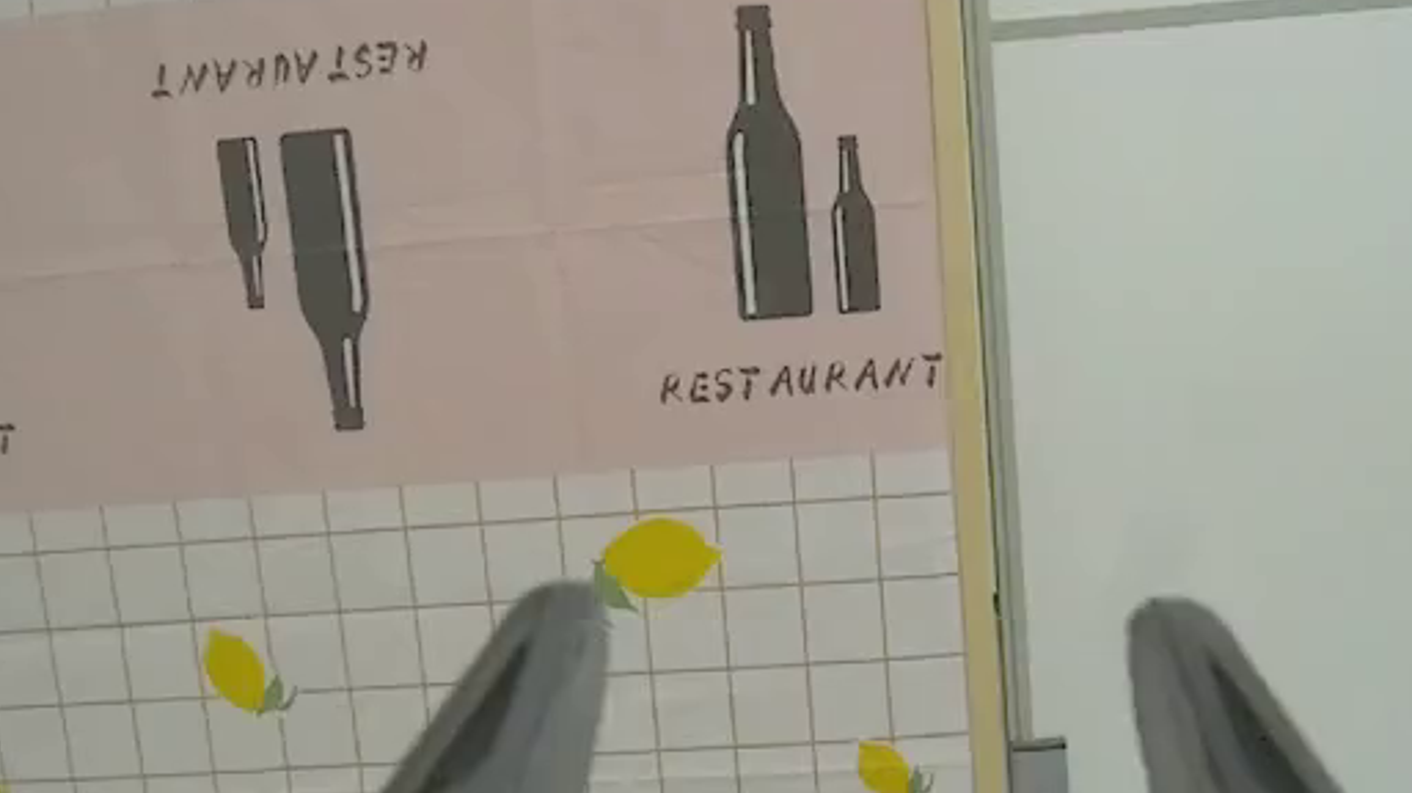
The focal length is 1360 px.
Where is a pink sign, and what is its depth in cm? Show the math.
Position in the image: (477, 224)
Endpoints: (32, 22), (67, 505)
Size in the image = √((67 − 32)² + (505 − 22)²) = 484 px
True size ≈ 30.6 cm
Depth = focal length × true size / size in the image = 1360 × 30.6 / 484 = 86.0 cm
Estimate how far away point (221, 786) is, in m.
0.897
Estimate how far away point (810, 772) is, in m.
0.860
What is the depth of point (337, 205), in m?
0.843
